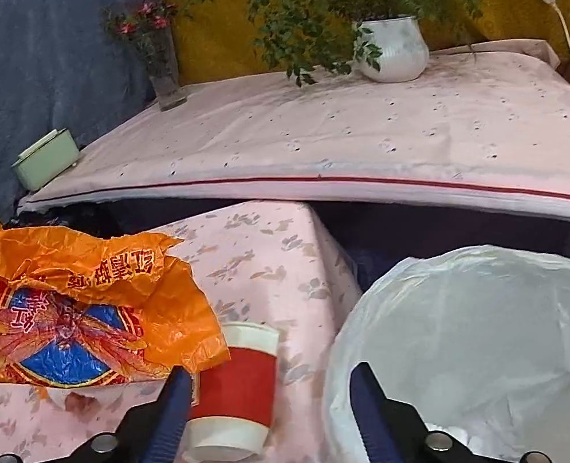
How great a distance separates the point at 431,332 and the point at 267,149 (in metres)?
0.32

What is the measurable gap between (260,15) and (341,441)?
701 millimetres

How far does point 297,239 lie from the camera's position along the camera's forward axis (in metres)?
0.37

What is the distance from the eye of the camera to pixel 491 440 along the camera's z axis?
0.31 m

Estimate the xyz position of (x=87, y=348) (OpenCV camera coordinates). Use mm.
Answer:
(-87, 49, 132)

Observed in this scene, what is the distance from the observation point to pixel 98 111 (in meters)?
1.08

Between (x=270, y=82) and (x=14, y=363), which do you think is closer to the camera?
(x=14, y=363)

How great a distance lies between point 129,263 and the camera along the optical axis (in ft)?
0.49

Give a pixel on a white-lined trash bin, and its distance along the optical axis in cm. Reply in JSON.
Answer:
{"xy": [498, 376], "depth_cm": 30.4}

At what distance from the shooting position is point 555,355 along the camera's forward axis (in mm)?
240

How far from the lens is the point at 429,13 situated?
47.5 centimetres

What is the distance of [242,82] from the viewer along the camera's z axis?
3.479 ft

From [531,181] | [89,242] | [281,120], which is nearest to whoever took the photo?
[89,242]

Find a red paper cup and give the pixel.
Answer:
(237, 396)

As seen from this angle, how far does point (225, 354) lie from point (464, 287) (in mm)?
205

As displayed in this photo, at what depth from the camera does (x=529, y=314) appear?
0.25 meters

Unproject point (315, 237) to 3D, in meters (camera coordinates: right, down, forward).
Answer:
(0.033, 0.006, 0.380)

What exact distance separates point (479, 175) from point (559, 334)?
0.562 feet

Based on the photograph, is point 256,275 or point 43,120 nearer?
point 256,275
